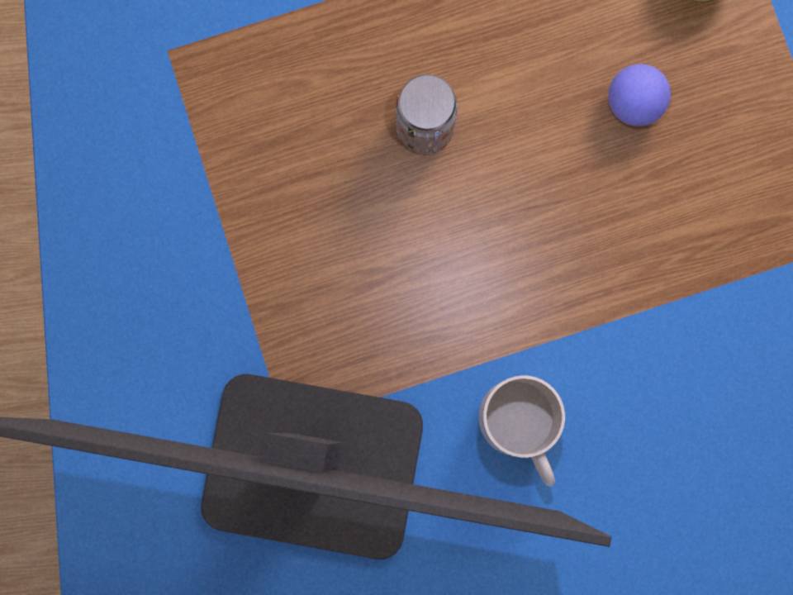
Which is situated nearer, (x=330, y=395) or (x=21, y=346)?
(x=330, y=395)

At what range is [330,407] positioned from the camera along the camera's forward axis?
1358mm

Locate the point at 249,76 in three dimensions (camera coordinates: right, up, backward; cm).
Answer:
(-16.5, 24.7, -140.8)

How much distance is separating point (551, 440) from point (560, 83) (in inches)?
15.83

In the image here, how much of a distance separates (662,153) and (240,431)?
554 millimetres

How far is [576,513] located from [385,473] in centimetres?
21.0

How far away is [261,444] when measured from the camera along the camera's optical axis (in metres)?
1.354

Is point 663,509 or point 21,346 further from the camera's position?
point 21,346

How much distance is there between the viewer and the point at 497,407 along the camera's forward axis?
4.471ft

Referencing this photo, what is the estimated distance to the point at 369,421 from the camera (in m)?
1.356

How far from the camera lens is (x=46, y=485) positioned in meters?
2.046

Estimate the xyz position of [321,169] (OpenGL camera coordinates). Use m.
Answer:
(-0.083, 0.141, -1.396)

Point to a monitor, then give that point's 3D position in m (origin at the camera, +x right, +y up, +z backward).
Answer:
(301, 464), at (-0.081, -0.144, -1.084)

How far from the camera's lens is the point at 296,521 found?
52.95 inches

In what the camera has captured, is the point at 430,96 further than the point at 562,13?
No

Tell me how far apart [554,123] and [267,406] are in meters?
0.444

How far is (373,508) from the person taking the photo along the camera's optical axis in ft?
4.416

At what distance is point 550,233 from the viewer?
1.387 m

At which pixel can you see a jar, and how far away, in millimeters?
(426, 114), 1293 millimeters
